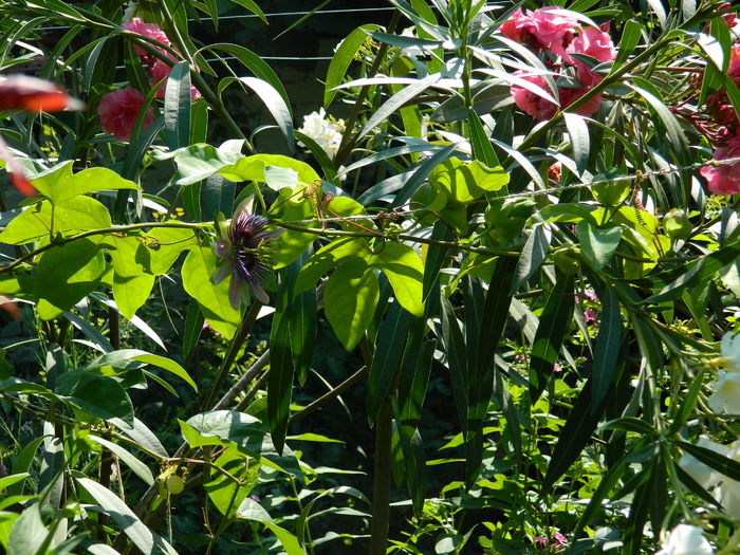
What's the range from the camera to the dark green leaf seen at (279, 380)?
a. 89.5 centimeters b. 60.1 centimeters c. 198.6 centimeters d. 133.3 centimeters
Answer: d
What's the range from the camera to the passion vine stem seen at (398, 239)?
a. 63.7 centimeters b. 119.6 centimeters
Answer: b
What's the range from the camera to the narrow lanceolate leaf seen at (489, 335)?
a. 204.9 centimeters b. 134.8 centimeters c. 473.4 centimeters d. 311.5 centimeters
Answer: b
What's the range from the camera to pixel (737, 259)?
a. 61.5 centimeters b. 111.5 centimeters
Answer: b
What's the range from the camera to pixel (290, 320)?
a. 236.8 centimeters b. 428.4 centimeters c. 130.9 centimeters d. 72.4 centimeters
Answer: c
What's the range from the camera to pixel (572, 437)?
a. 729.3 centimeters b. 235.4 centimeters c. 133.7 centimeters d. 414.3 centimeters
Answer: c
